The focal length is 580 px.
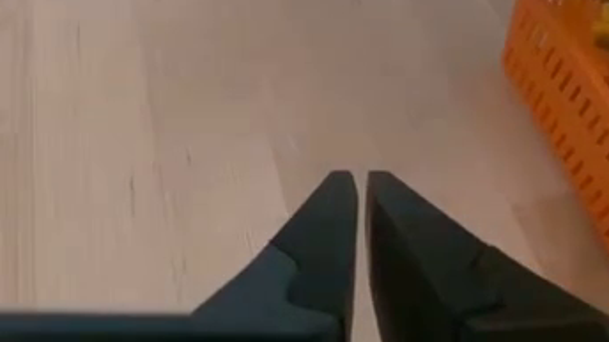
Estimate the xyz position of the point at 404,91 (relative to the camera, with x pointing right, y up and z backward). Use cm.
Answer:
(4.7, 3.8, -26.8)

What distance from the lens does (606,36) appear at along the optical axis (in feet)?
0.738

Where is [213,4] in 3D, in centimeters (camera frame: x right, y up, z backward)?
(-4.5, 8.3, -27.9)

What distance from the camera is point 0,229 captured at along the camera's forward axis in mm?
211

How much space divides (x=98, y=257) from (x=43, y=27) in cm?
11.7

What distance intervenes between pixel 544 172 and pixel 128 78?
0.618 feet

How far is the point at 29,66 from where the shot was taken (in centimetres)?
24.7

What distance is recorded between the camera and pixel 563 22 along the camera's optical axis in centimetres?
23.3

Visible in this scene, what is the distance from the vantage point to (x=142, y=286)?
0.682 feet

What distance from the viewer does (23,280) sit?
204 mm

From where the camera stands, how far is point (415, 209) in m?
0.088

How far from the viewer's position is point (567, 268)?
234 millimetres

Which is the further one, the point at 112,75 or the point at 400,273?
the point at 112,75

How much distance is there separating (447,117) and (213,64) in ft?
0.361

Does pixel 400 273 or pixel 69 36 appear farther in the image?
pixel 69 36

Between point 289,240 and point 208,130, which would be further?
point 208,130

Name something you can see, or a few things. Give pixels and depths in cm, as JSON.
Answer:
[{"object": "basket", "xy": [590, 155], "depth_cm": 23.5}]
